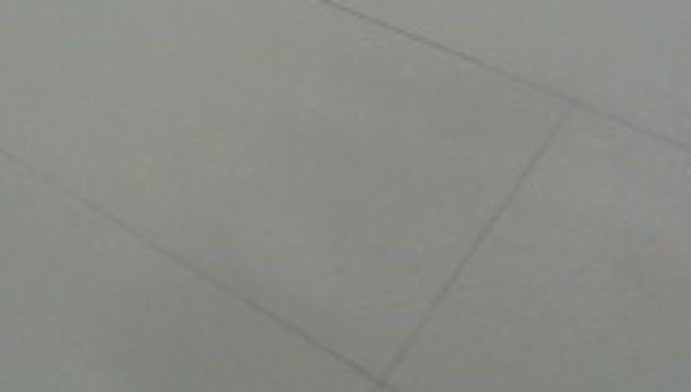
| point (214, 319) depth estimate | 197 mm |
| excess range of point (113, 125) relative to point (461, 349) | 49 mm |
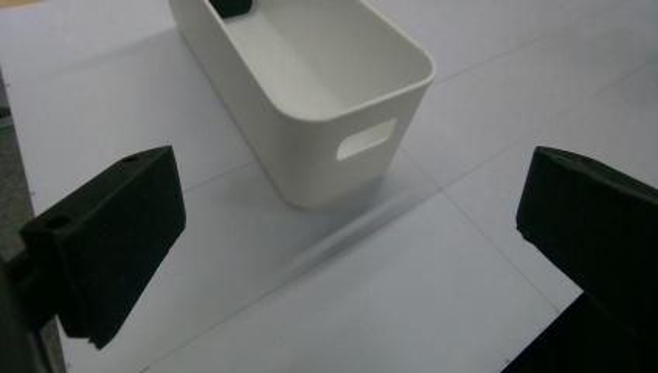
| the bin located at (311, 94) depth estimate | 298 mm |
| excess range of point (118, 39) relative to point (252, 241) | 104 mm |
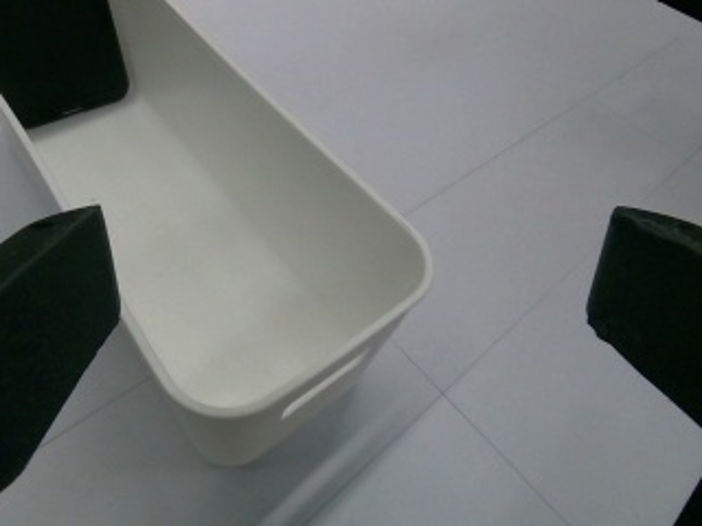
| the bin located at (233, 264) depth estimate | 256 mm |
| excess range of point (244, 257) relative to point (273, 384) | 37 mm |
